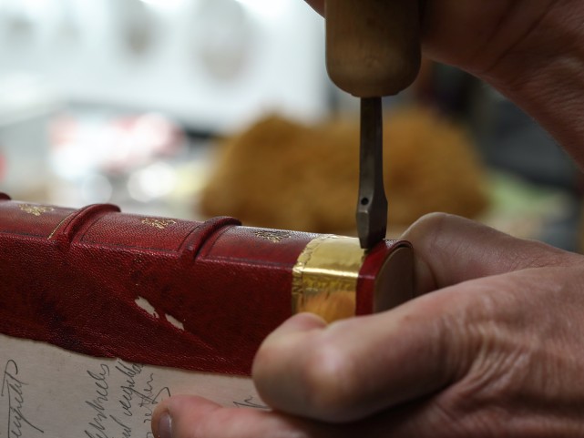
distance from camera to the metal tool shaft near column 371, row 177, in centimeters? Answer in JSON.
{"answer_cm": 33.1}
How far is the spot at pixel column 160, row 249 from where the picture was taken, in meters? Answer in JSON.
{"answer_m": 0.341}
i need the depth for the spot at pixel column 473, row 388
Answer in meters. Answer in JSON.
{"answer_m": 0.309}
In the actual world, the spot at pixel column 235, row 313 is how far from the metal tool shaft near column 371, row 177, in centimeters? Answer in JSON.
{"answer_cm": 5.6}
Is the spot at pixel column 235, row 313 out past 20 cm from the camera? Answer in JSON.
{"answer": true}
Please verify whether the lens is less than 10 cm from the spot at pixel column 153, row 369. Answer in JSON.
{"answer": false}
